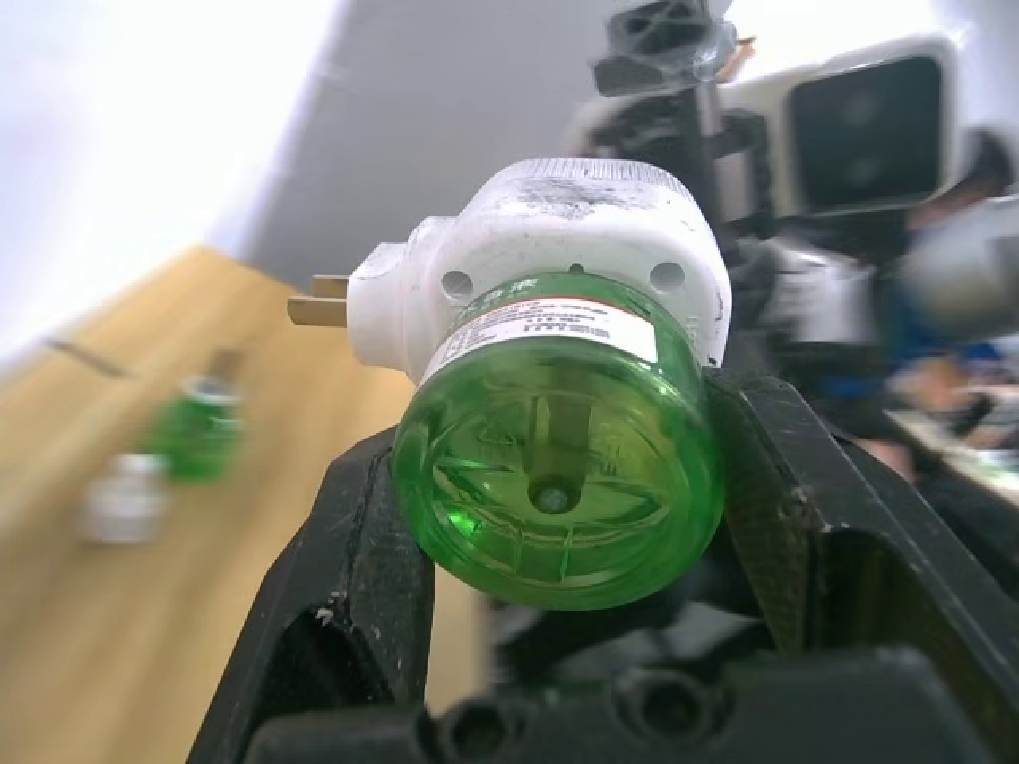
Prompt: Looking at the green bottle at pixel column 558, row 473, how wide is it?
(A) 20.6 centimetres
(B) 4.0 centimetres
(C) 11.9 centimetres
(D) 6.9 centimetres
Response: B

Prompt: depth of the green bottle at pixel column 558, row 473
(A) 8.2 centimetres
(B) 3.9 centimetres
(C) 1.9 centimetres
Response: A

